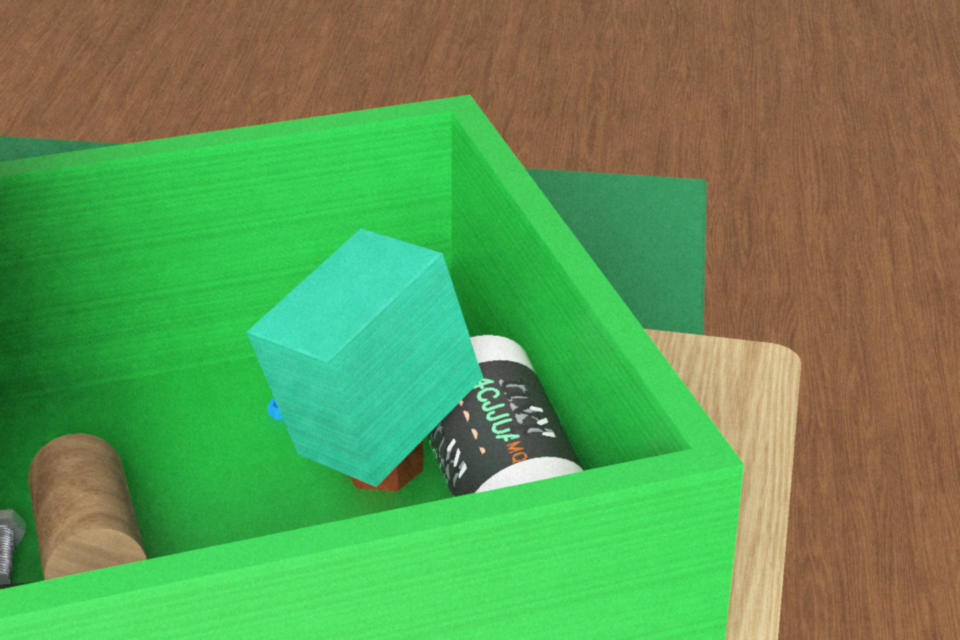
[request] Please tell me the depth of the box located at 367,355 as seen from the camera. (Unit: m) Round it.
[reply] 0.69 m
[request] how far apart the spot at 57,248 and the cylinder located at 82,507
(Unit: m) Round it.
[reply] 0.16 m
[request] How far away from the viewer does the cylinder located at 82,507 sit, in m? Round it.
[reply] 0.73 m
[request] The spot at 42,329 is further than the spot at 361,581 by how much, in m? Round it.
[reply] 0.24 m
